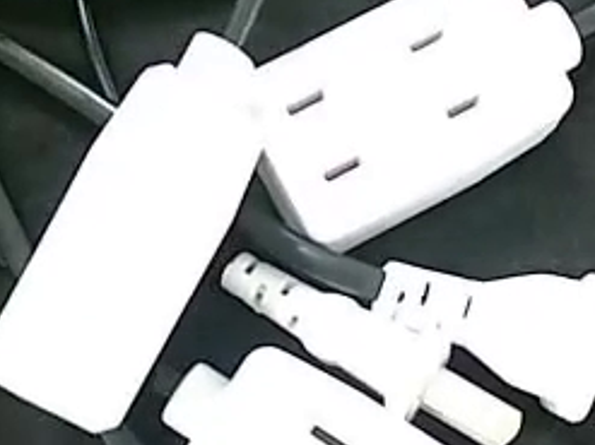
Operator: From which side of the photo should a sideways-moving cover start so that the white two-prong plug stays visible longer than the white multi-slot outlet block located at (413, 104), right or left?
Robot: Left
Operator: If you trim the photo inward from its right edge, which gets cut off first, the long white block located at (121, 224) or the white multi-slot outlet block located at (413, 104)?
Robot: The white multi-slot outlet block
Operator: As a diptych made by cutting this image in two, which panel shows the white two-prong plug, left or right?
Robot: Right
